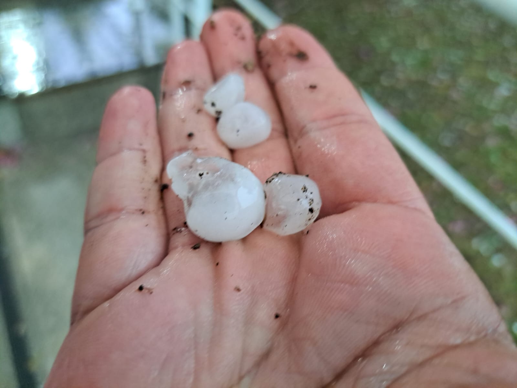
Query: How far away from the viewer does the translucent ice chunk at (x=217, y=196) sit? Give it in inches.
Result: 5.4 inches.
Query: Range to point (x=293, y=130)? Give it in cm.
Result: 17.0 centimetres.
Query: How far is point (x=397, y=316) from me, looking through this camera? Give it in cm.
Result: 12.1 centimetres.
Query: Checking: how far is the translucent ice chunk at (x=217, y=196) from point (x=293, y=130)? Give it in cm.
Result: 4.6 centimetres.
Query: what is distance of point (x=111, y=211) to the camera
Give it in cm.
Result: 14.2 centimetres.
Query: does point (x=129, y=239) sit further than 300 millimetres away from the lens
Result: No.
